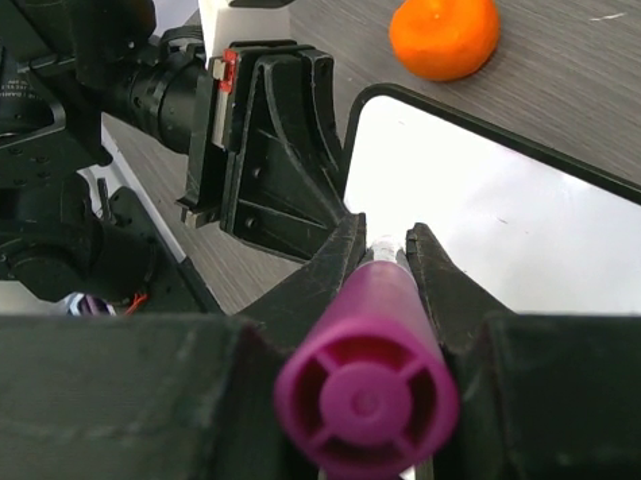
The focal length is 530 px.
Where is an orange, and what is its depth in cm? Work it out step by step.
Position in the image: (444, 31)
Edge pixels: (396, 56), (495, 6)
Apparent size = sqrt((495 - 396)^2 + (56 - 6)^2) = 111 px
Real size: about 8.2 cm
Distance from the camera = focal length * real size / apparent size = 530 * 8.2 / 111 = 39.2 cm
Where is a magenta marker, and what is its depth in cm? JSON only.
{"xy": [367, 395], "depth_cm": 5.4}
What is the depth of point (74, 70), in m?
0.278
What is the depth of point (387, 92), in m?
0.248
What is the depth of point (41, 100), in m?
0.295
